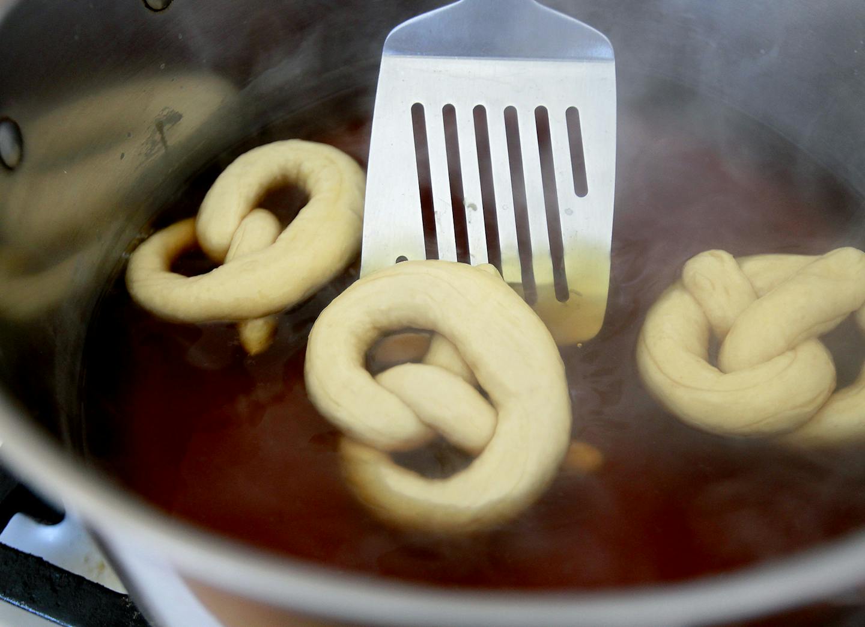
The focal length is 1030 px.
<question>0.04 m of clearance, enough for the pretzel knot at (443, 396)?
a. Yes b. No</question>
<answer>b. No</answer>
<question>Could you estimate how far the pretzel knot at (443, 396) is from the camera?
a. 0.29 m b. 0.50 m</question>
<answer>a. 0.29 m</answer>
<question>Quick check: how far is the pretzel knot at (443, 396) from the spatula slot at (520, 204)?
a. 0.17 m b. 0.09 m</question>
<answer>b. 0.09 m</answer>
<question>From the camera, how far is the spatula slot at (520, 204)?
a. 0.78 m b. 0.35 m c. 0.23 m d. 0.52 m</question>
<answer>b. 0.35 m</answer>
<question>Looking at this picture, how long is the spatula slot at (520, 204)?
a. 0.34 m b. 0.12 m c. 0.07 m d. 0.20 m</question>
<answer>c. 0.07 m</answer>
